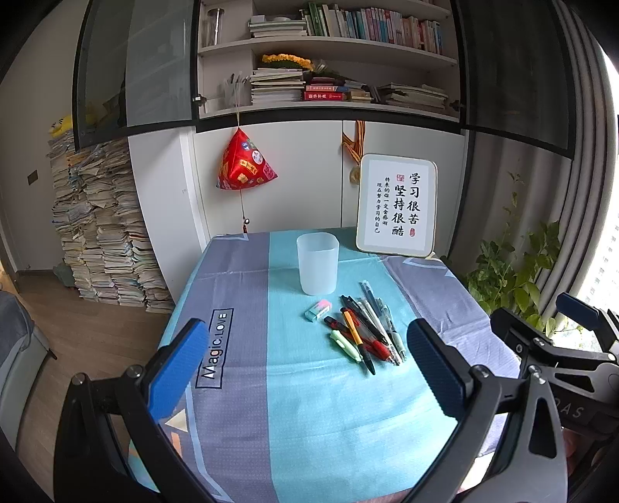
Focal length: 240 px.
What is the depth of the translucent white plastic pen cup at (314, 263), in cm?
41.2
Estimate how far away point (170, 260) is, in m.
0.846
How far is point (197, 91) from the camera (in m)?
0.604
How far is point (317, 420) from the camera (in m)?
0.227
